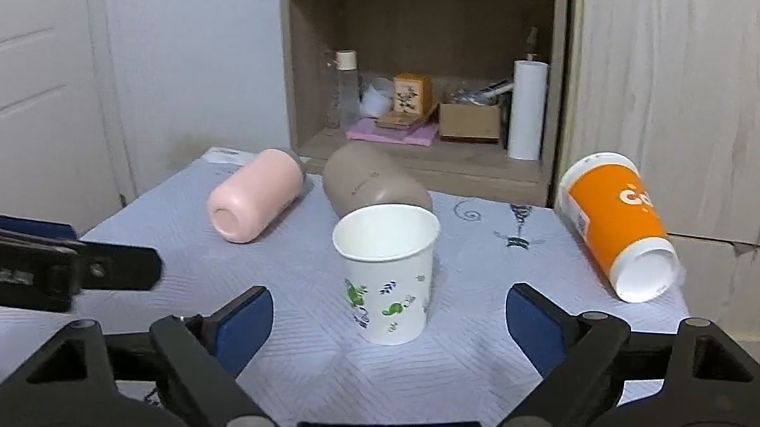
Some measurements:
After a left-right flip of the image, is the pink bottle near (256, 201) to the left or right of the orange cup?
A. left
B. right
B

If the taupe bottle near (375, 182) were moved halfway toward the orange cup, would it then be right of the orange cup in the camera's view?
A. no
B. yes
A

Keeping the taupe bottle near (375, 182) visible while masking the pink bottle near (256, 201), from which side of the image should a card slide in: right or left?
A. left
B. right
A

